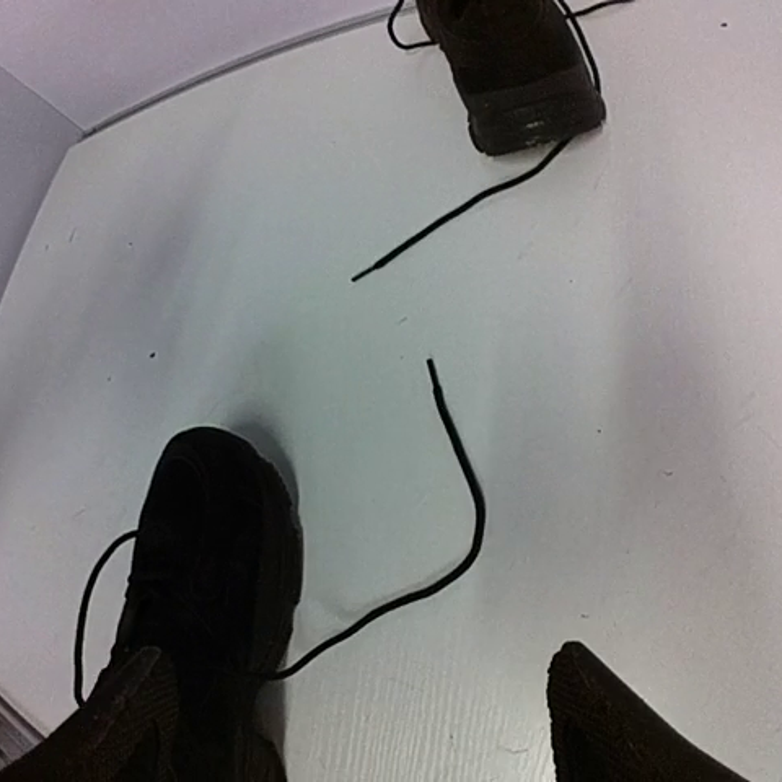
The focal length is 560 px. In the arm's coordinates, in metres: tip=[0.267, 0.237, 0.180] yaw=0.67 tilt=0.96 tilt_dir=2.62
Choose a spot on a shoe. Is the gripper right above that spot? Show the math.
Shoe: pixel (525, 85)
Spot straight below the gripper: (545, 630)
Error right in the picture: about 0.042 m (measured parallel to the ground, though from here the point appears left of the landing spot)
Error up in the picture: about 0.278 m
Picture right, in the arm's axes = (cos(yaw), sin(yaw)) = (cos(0.67), sin(0.67)) = (0.784, 0.621)
Picture up, in the arm's axes = (-sin(yaw), cos(yaw)) = (-0.621, 0.784)
Move = error right * picture right + error up * picture up = 0.042 * (0.784, 0.621) + 0.278 * (-0.621, 0.784) = (-0.140, 0.244) m
Goal = tip + move = (0.267, 0.237) + (-0.140, 0.244) = (0.127, 0.481) m
Length of the move = sqrt((-0.140)^2 + 0.244^2) = 0.281 m
Lined up (within 0.02 m)? 0.281 >= 0.02, so no
